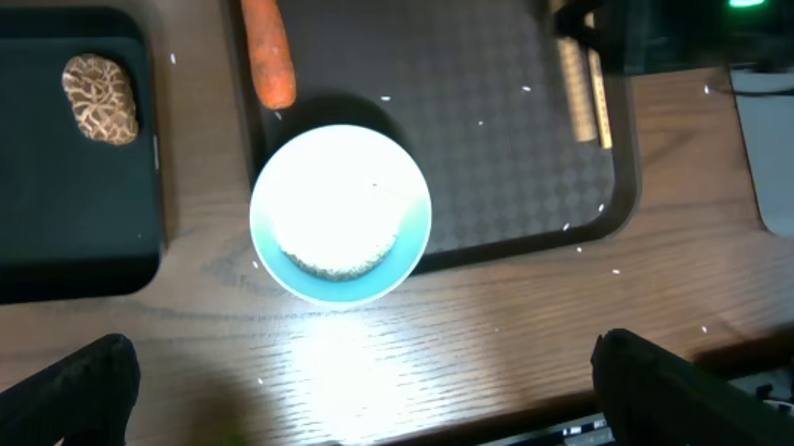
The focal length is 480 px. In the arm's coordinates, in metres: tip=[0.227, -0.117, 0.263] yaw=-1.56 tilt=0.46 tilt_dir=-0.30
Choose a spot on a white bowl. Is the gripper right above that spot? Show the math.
White bowl: pixel (339, 213)
Going straight down, the gripper lands at: (311, 224)
Error right in the image ≈ 0.020 m
Error up in the image ≈ 0.008 m
Image right, in the arm's axes = (cos(yaw), sin(yaw)) = (cos(-1.56), sin(-1.56)) = (0.011, -1.000)
Image up, in the arm's axes = (-sin(yaw), cos(yaw)) = (1.000, 0.011)
Move = error right · image right + error up · image up = 0.020 · (0.011, -1.000) + 0.008 · (1.000, 0.011) = (0.008, -0.020) m
New position = tip + move = (0.227, -0.117) + (0.008, -0.020) = (0.235, -0.137) m
Length of the move = √(0.008² + (-0.020)²) = 0.022 m
Lined up (within 0.02 m)? 0.022 ≥ 0.02, so no
